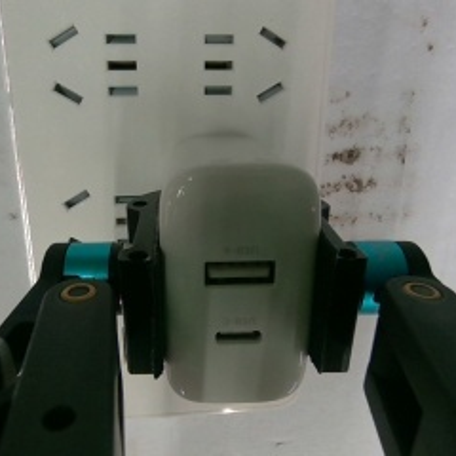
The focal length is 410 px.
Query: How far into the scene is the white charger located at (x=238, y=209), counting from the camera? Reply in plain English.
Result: The distance from the camera to the white charger located at (x=238, y=209) is 8.2 cm.
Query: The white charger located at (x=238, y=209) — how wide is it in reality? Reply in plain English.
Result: The white charger located at (x=238, y=209) measures 3.1 cm across.
